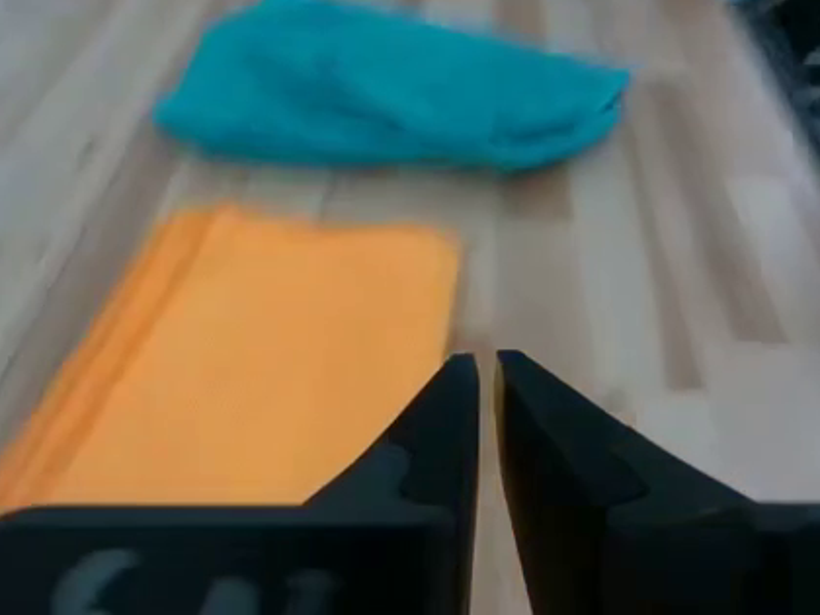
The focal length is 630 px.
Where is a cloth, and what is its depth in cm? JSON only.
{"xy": [328, 84], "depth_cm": 35.8}
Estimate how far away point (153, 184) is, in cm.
35.5
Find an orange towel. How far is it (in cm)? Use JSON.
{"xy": [258, 352], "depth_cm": 27.7}
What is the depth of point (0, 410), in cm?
26.0
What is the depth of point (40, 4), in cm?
49.6
